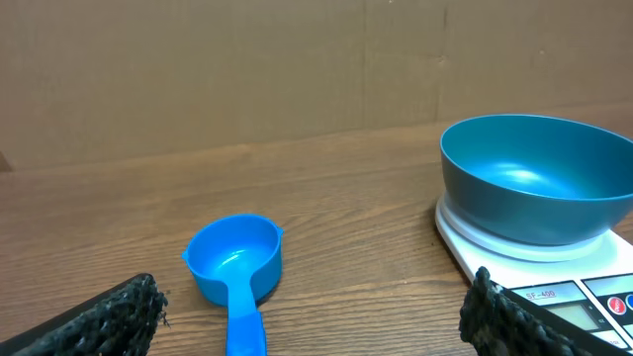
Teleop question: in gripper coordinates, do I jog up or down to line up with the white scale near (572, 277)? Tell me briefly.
The gripper should go down.
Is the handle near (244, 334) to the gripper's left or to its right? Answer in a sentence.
From the hand's current position, the handle near (244, 334) is to the left.
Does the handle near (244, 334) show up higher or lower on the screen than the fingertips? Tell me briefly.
The handle near (244, 334) is lower in the image.
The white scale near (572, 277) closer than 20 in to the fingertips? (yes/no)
yes
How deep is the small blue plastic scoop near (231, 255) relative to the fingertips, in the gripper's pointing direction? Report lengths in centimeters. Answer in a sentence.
The approach-axis offset between the TCP and the small blue plastic scoop near (231, 255) is 19.1 cm.
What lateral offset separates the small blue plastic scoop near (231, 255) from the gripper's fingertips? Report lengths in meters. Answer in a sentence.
The lateral move that lines the hand up with the small blue plastic scoop near (231, 255) is 0.088 m to the left.
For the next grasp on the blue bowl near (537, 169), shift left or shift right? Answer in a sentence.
The lateral correction needed for the blue bowl near (537, 169) is to the right.
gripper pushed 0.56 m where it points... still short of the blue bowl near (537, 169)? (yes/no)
no
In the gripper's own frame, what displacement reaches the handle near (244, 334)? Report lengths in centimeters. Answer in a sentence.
Move the gripper 4.8 cm to the left, 11.5 cm down and 7.5 cm forward.
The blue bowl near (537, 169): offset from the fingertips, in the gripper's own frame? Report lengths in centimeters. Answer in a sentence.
Go 24.4 cm to the right, 7.4 cm down and 25.2 cm forward.
